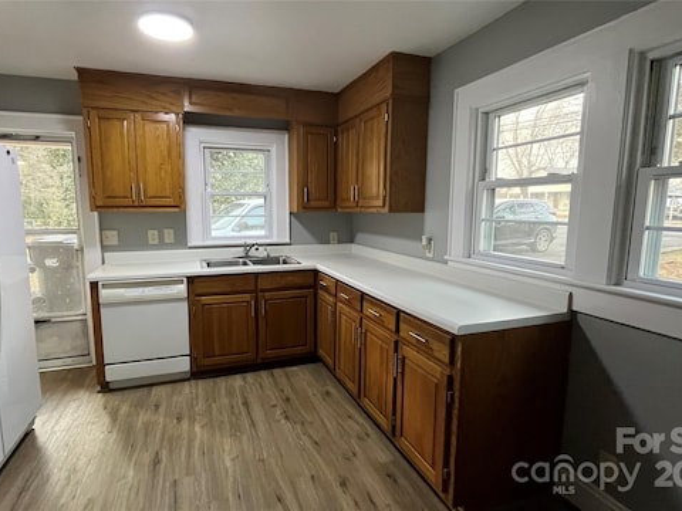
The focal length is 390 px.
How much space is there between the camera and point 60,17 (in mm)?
1930

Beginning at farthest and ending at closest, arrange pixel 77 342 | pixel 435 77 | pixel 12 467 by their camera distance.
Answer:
pixel 77 342, pixel 435 77, pixel 12 467

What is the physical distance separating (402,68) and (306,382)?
2.35 m

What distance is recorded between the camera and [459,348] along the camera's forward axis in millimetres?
1640

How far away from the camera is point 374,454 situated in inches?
84.4

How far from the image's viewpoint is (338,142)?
3503 mm

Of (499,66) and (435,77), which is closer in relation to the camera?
(499,66)

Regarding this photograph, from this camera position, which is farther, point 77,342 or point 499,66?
point 77,342

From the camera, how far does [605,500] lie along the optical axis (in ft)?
5.72

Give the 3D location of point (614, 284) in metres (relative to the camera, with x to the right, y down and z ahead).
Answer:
(1.11, 0.12, 1.68)

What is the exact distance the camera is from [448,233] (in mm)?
2577

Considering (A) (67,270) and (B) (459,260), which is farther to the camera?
(A) (67,270)

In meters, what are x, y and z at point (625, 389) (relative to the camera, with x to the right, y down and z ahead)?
(1.14, 0.54, 1.67)

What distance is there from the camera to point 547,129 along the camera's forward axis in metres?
2.02

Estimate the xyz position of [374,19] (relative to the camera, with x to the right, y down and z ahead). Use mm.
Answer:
(171, -1276, 2104)

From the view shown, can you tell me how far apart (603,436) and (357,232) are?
2505mm

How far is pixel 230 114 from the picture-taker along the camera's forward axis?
3149 mm

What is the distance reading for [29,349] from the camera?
2.16m

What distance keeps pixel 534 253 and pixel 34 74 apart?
3657 millimetres

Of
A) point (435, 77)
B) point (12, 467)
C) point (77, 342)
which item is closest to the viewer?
point (12, 467)

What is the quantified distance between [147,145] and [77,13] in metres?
1.09

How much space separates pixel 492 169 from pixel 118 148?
2.65 m

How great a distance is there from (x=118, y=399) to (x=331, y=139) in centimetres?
272
